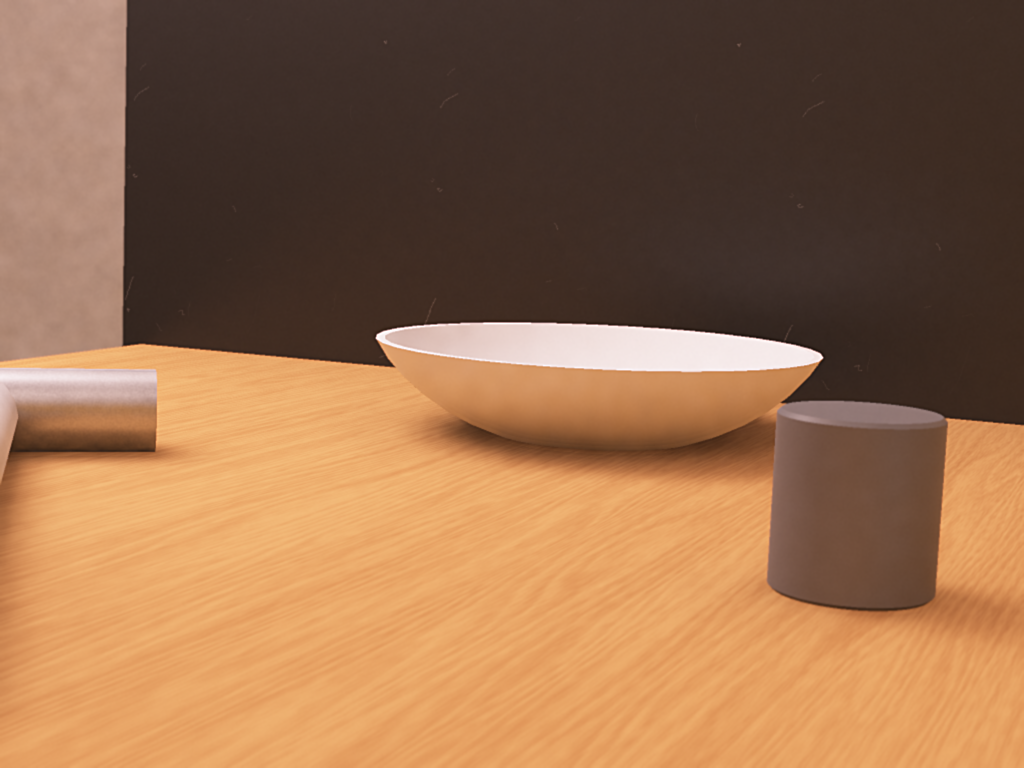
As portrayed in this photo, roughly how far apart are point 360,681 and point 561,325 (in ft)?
1.313

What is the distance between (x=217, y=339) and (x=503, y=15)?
8.66 inches

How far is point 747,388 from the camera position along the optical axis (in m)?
0.567

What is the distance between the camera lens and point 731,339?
26.79 inches

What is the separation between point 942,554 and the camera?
0.446 meters

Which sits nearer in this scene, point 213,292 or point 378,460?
point 378,460

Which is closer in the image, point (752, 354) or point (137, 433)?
point (137, 433)

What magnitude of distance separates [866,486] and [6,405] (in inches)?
10.34

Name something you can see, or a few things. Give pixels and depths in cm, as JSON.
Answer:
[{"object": "cylinder", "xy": [856, 505], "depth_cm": 37.9}]

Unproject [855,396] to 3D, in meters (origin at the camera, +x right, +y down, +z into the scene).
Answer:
(0.148, 0.005, 0.729)

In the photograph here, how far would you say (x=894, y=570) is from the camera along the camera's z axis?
1.250ft

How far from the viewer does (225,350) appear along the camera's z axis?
2.798 ft

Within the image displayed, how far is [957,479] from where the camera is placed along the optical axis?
0.563 m

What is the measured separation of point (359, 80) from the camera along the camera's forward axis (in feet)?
2.652

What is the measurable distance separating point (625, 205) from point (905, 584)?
0.401 m

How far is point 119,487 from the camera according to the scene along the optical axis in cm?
49.1

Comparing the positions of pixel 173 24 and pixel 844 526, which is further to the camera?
pixel 173 24

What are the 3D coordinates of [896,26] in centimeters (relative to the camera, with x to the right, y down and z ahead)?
(16.0, -14.9, 70.7)
